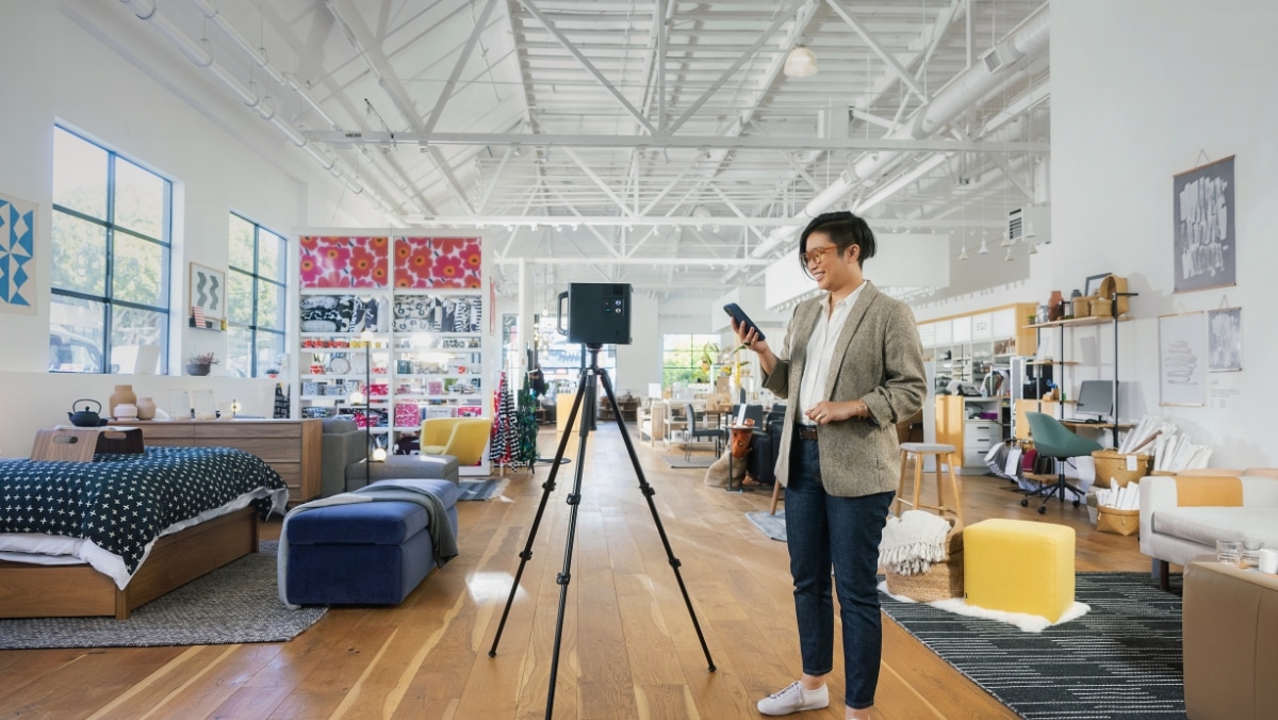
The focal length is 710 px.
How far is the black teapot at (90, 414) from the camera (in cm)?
515.6
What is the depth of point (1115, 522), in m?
5.496
